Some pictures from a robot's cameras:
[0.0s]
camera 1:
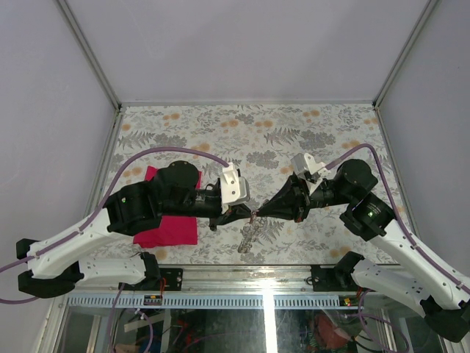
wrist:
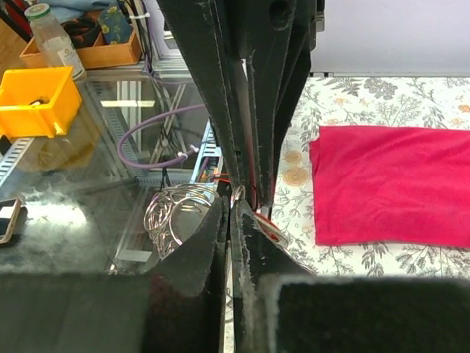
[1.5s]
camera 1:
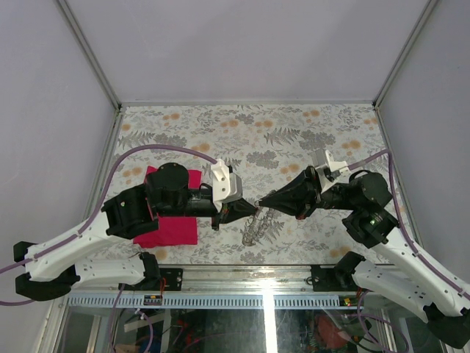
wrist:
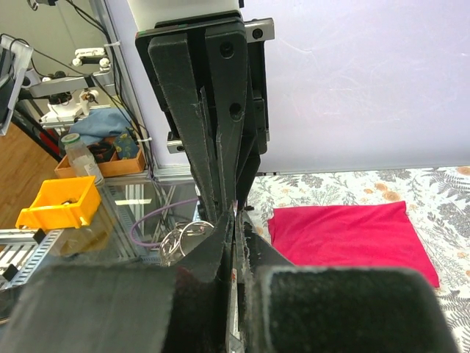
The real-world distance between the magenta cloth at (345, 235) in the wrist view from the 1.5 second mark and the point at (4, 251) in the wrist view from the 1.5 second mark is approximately 801 millimeters.
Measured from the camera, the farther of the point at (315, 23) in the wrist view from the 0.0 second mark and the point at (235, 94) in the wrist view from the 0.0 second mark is the point at (315, 23) in the wrist view from the 0.0 second mark.
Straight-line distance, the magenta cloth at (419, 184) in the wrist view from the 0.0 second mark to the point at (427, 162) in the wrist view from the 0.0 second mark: 52 millimeters.
